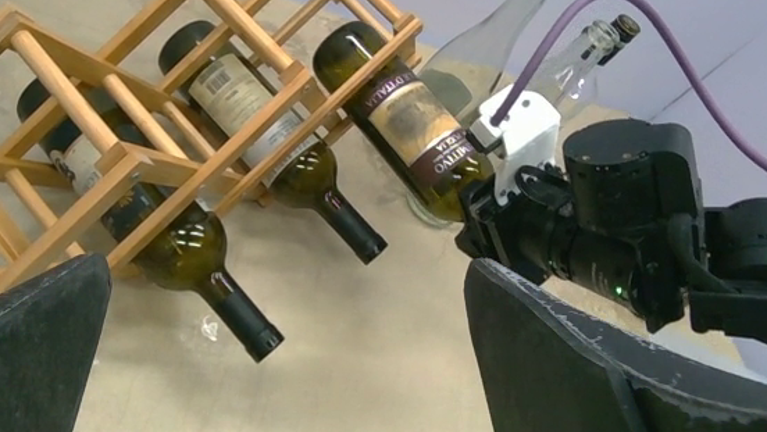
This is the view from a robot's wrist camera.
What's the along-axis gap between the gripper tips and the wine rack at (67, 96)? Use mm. Still 175 millimetres.
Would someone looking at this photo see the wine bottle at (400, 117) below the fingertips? No.
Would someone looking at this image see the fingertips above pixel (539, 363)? Yes.
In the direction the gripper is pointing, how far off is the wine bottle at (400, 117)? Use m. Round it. I'd say 0.31 metres.
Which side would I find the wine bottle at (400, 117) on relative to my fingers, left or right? Should be right.
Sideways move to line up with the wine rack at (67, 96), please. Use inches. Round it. Around 5 inches to the left.
